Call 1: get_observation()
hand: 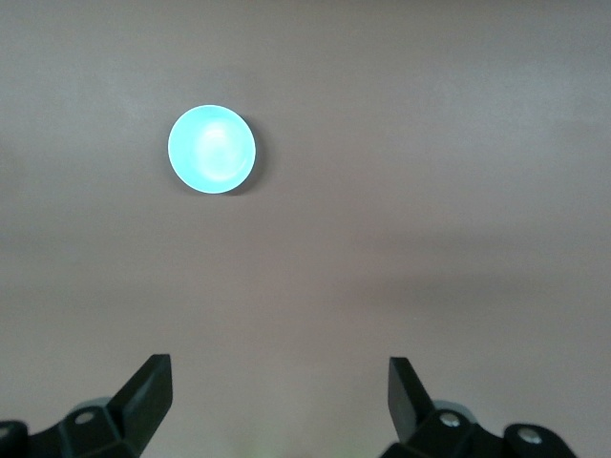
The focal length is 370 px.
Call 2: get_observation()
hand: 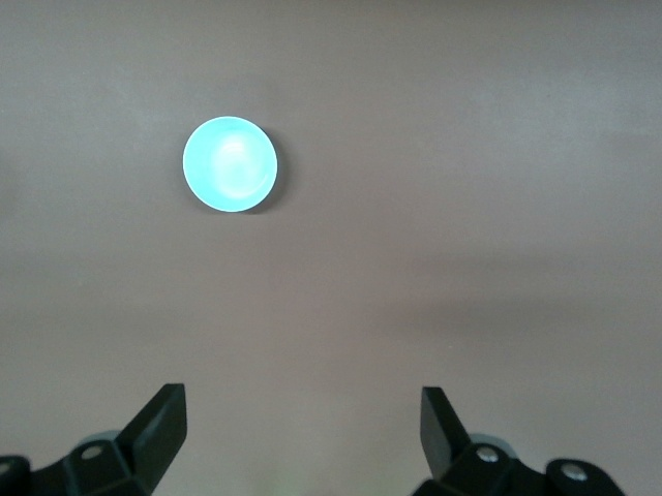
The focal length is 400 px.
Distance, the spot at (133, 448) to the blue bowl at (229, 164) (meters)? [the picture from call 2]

Around 0.475 m, point to point.

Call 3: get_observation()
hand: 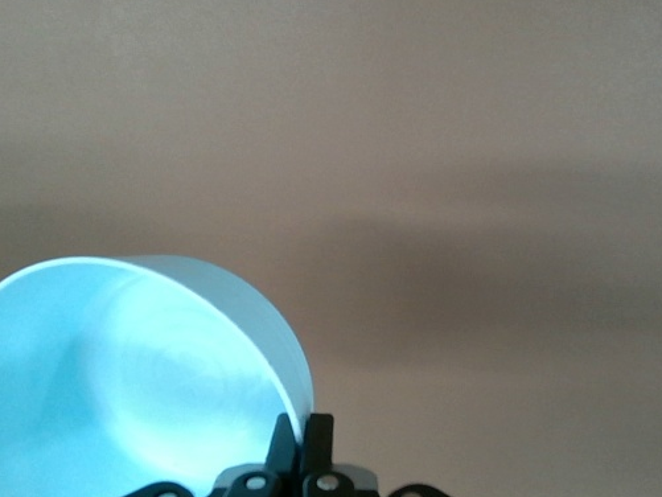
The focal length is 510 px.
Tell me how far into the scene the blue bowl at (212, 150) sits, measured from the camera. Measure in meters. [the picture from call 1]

0.545 m from the camera.

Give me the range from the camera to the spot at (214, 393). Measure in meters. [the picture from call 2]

It's roughly 0.610 m from the lens.

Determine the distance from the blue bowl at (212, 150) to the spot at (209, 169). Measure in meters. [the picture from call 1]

Roughly 0.028 m.

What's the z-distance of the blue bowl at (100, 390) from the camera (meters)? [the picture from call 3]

0.194 m.

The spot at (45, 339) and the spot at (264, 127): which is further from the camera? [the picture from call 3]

The spot at (264, 127), by depth.

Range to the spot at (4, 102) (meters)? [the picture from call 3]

About 0.393 m.

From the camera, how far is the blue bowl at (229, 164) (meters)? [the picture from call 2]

The depth is 0.547 m.

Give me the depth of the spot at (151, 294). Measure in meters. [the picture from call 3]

Close to 0.187 m.

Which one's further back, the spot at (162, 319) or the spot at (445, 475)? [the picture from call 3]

The spot at (445, 475) is farther.

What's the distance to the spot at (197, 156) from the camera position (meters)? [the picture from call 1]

Its depth is about 0.544 m.

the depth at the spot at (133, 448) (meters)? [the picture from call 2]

0.112 m, roughly.

